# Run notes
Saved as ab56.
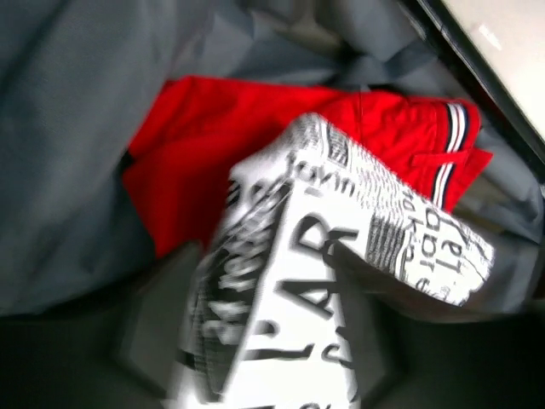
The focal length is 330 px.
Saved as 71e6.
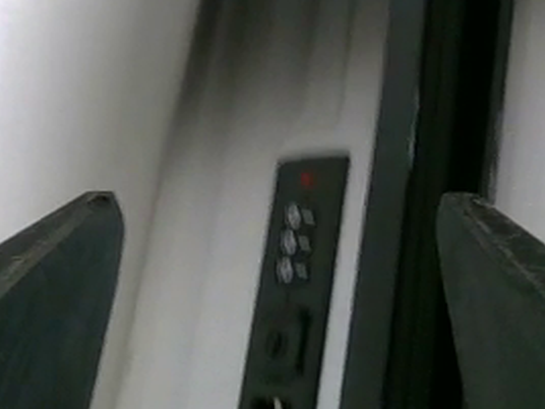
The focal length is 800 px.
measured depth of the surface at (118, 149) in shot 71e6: 26.7 cm.
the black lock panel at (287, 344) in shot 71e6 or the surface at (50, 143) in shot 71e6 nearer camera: The black lock panel at (287, 344) in shot 71e6.
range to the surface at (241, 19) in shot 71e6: 26.7 cm.
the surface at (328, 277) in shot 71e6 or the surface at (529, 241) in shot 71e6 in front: The surface at (529, 241) in shot 71e6.
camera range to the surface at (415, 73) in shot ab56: 28.8 cm.
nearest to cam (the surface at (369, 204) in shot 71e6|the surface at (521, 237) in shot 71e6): The surface at (521, 237) in shot 71e6.
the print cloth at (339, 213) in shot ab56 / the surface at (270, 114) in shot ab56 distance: 10.0 cm.
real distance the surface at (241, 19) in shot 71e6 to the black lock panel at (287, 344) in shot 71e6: 11.4 cm.
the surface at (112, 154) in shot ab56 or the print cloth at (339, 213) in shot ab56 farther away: The print cloth at (339, 213) in shot ab56.
